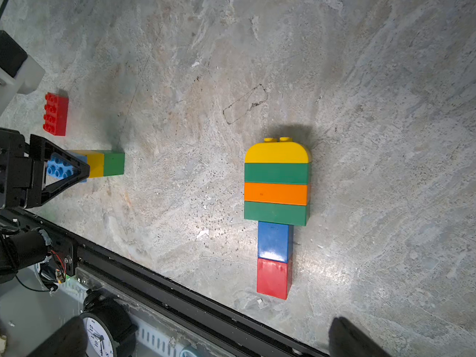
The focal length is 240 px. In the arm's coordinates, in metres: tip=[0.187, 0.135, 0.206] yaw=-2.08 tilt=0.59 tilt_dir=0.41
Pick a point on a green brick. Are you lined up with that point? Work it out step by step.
Green brick: pixel (276, 213)
Spot straight below the gripper: (286, 227)
Error right in the image ≈ -0.011 m
Error up in the image ≈ 0.013 m
Image right, in the arm's axes = (cos(yaw), sin(yaw)) = (cos(-2.08), sin(-2.08)) = (-0.487, -0.873)
Image up, in the arm's axes = (-sin(yaw), cos(yaw)) = (0.873, -0.487)
Move = error right × image right + error up × image up = -0.011 × (-0.487, -0.873) + 0.013 × (0.873, -0.487) = (0.017, 0.003) m
Goal = tip + move = (0.187, 0.135) + (0.017, 0.003) = (0.204, 0.138) m
Distance to move = √(0.017² + 0.003²) = 0.017 m
Lined up (within 0.02 m)? 0.017 < 0.02, so yes
